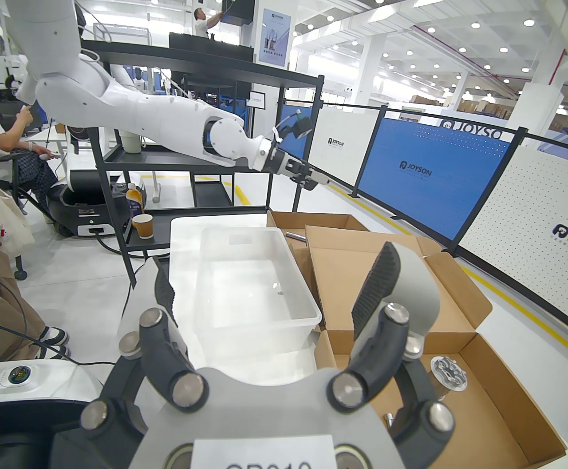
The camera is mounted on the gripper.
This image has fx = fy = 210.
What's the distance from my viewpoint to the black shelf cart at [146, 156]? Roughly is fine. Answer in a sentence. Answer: The black shelf cart at [146, 156] lies at roughly 0.9 meters from the camera.
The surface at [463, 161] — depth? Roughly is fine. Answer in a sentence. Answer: The camera is separated from the surface at [463, 161] by 1.7 meters.
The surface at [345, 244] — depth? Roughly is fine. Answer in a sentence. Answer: The estimated depth of the surface at [345, 244] from the camera is 0.5 meters.
